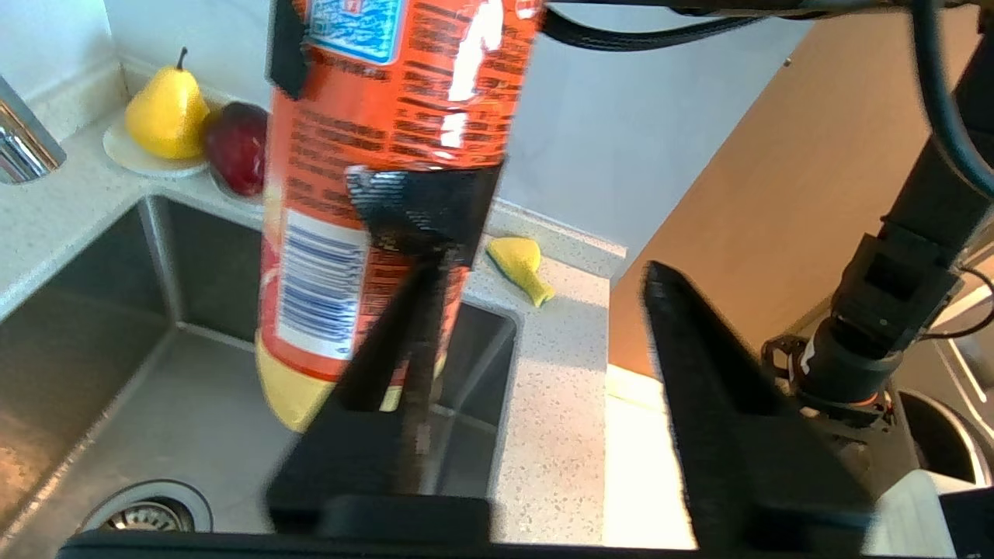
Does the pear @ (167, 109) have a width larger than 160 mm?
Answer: No
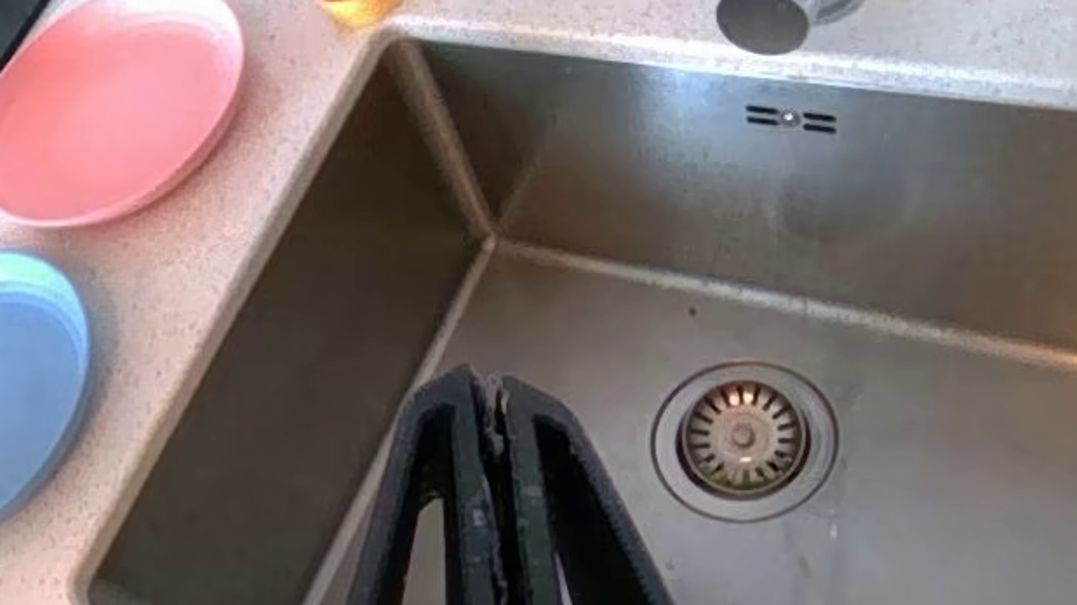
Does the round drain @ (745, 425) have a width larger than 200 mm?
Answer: No
